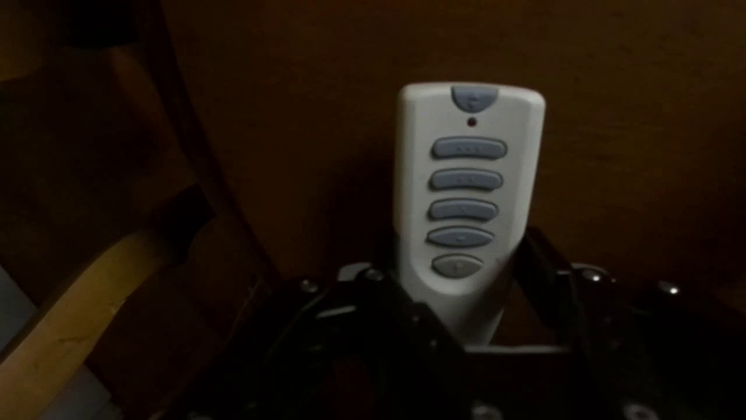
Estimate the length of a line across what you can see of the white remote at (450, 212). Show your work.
True span ~ 4.6 cm
Edge pixels: (393, 206), (527, 221)
Span in the image = sqrt((527 - 393)**2 + (221 - 206)**2) = 135 px
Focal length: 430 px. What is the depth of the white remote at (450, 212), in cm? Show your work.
Depth = focal length * true span / span in the image = 430 * 4.6 / 135 = 14.7 cm
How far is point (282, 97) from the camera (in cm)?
18.2
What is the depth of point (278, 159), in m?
0.194
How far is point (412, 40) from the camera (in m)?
0.167
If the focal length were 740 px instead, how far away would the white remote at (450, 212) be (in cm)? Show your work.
Depth = focal length * true span / span in the image = 740 * 4.6 / 135 = 25.2 cm
